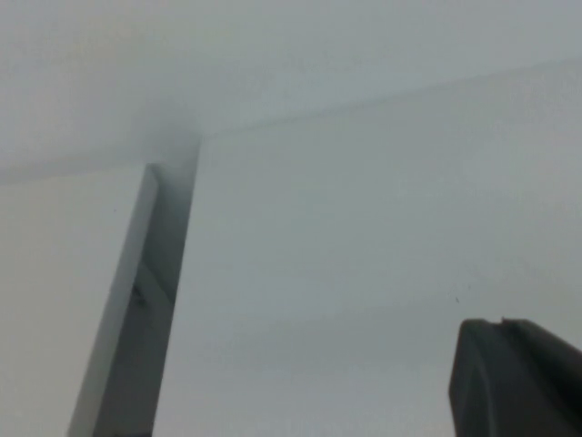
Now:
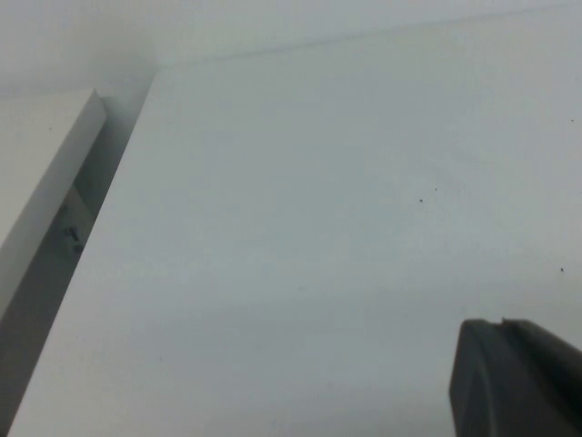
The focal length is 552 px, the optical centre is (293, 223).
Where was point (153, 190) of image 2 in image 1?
[222, 282]
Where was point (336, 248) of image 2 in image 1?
[394, 348]
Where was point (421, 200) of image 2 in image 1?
[466, 296]
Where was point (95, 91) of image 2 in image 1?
[149, 166]
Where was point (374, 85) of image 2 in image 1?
[410, 161]
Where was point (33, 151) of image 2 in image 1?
[105, 238]
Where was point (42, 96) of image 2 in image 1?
[100, 172]
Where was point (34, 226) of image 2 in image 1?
[119, 316]
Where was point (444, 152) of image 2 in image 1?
[482, 242]
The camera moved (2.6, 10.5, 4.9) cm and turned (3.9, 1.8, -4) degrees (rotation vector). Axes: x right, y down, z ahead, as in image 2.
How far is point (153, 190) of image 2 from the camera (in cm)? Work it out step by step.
Same point in image 1: (222, 282)
Lens distortion: small
Without the rotation = (222, 282) rotated by (-3.9, -1.8, 4) degrees = (198, 315)
Parallax in y = 315 - 190 = 125 px
Pixels from centre = 315 - 223 = 92 px
Depth = (focal length × move down - pixels from centre × move ahead) / parallax = (552 × 10.5 - 92 × 4.9) / 125 = (5796 - 450.8) / 125 = 5345.2 / 125 = 42.8 cm
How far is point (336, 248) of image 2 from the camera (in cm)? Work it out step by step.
Same point in image 1: (394, 348)
Lens distortion: small
Without the rotation = (394, 348) rotated by (-3.9, -1.8, 4) degrees = (367, 394)
Parallax in y = 394 - 248 = 146 px
Pixels from centre = 394 - 223 = 171 px
Depth = (focal length × move down - pixels from centre × move ahead) / parallax = (552 × 10.5 - 171 × 4.9) / 146 = (5796 - 837.9) / 146 = 4958.1 / 146 = 34.0 cm
